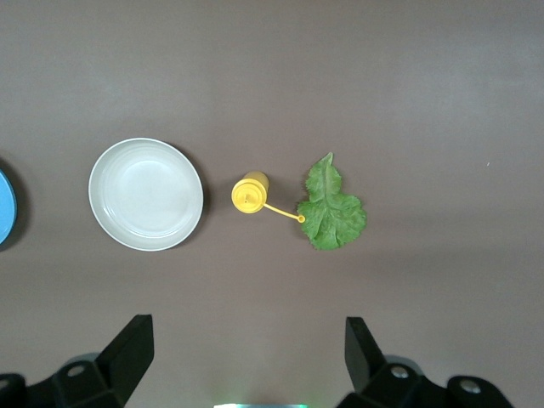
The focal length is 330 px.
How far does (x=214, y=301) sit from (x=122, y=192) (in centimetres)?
26.2

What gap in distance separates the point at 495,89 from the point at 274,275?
0.50 meters

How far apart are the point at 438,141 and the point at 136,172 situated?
1.733 ft

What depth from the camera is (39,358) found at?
65.6cm

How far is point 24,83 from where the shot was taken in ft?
1.81

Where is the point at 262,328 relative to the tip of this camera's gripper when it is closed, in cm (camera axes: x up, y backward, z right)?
(-18.0, -47.6, -1.3)

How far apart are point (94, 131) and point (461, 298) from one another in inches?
29.09

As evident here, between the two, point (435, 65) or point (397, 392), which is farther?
point (435, 65)

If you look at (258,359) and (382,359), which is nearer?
(382,359)

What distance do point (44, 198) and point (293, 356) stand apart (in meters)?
0.56

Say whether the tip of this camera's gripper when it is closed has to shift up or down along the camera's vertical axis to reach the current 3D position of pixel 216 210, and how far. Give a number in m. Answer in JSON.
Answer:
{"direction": "up", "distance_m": 0.051}

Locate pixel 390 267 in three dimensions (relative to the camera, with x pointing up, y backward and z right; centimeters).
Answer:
(-11.6, -61.3, 21.7)

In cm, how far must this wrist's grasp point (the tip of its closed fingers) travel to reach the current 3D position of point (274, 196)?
43.1

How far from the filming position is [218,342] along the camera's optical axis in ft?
2.12

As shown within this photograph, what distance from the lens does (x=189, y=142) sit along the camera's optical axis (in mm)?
570

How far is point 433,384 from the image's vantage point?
0.11 meters

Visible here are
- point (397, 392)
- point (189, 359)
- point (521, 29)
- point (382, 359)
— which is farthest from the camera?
point (189, 359)

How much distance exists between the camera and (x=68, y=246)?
61.0 centimetres

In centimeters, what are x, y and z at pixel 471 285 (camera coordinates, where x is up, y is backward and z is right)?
(-15.1, -61.8, 37.4)

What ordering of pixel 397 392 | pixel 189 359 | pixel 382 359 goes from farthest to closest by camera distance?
pixel 189 359 → pixel 382 359 → pixel 397 392

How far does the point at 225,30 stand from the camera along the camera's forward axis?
533 mm

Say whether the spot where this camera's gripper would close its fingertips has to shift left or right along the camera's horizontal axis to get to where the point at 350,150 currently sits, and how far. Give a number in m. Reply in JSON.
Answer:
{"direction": "right", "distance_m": 0.143}

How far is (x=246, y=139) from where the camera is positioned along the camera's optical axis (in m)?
0.57

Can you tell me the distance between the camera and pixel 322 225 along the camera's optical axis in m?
0.58

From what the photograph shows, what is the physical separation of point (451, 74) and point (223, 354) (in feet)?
2.17

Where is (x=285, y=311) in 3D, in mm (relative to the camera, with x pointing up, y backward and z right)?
(-204, -632, 21)

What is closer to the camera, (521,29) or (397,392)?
(397,392)
